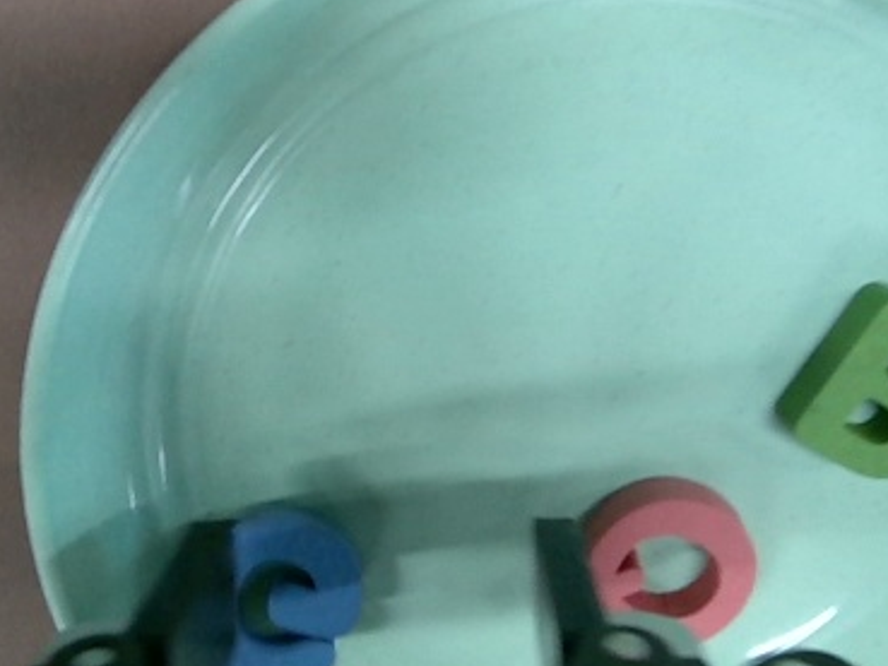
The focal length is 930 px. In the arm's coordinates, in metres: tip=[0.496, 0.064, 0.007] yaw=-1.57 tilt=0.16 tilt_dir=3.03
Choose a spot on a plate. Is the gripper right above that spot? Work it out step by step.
Plate: pixel (631, 198)
Going straight down, the gripper lands at: (385, 530)
Offset right in the image ~ 0.043 m
Offset up in the image ~ 0.064 m
Image right, in the arm's axes = (cos(yaw), sin(yaw)) = (cos(-1.57), sin(-1.57)) = (0.001, -1.000)
Image up, in the arm's axes = (-sin(yaw), cos(yaw)) = (1.000, 0.001)
Move = offset right * image right + offset up * image up = 0.043 * (0.001, -1.000) + 0.064 * (1.000, 0.001) = (0.064, -0.043) m
New position = tip + move = (0.496, 0.064) + (0.064, -0.043) = (0.560, 0.021) m
Distance to move = sqrt(0.064**2 + (-0.043)**2) = 0.077 m
Lined up (within 0.02 m)? 0.077 >= 0.02, so no
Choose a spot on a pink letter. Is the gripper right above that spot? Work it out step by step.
Pink letter: pixel (677, 554)
Going straight down, the gripper lands at: (385, 530)
Offset right in the image ~ 0.054 m
Offset up in the image ~ -0.006 m
Image right, in the arm's axes = (cos(yaw), sin(yaw)) = (cos(-1.57), sin(-1.57)) = (0.001, -1.000)
Image up, in the arm's axes = (-sin(yaw), cos(yaw)) = (1.000, 0.001)
Move = offset right * image right + offset up * image up = 0.054 * (0.001, -1.000) + (-0.006) * (1.000, 0.001) = (-0.006, -0.054) m
New position = tip + move = (0.496, 0.064) + (-0.006, -0.054) = (0.490, 0.010) m
Distance to move = sqrt((-0.006)**2 + (-0.054)**2) = 0.054 m
Lined up (within 0.02 m)? 0.054 >= 0.02, so no
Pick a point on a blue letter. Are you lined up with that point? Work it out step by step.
Blue letter: pixel (289, 595)
Going straight down, the gripper lands at: (385, 530)
Offset right in the image ~ -0.017 m
Offset up in the image ~ -0.007 m
Image right, in the arm's axes = (cos(yaw), sin(yaw)) = (cos(-1.57), sin(-1.57)) = (0.001, -1.000)
Image up, in the arm's axes = (-sin(yaw), cos(yaw)) = (1.000, 0.001)
Move = offset right * image right + offset up * image up = -0.017 * (0.001, -1.000) + (-0.007) * (1.000, 0.001) = (-0.007, 0.017) m
New position = tip + move = (0.496, 0.064) + (-0.007, 0.017) = (0.489, 0.081) m
Distance to move = sqrt((-0.007)**2 + 0.017**2) = 0.018 m
Lined up (within 0.02 m)? 0.018 < 0.02, so yes
